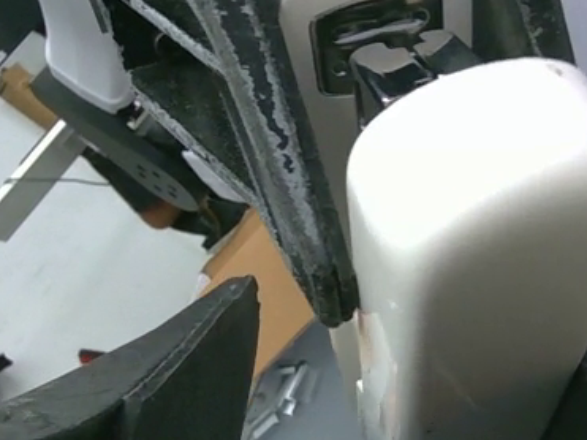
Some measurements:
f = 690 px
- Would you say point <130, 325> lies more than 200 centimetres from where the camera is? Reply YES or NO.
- YES
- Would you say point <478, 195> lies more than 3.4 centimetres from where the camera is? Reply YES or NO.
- YES
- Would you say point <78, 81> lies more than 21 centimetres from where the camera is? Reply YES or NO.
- YES
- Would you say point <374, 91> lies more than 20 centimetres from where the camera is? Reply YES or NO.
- NO
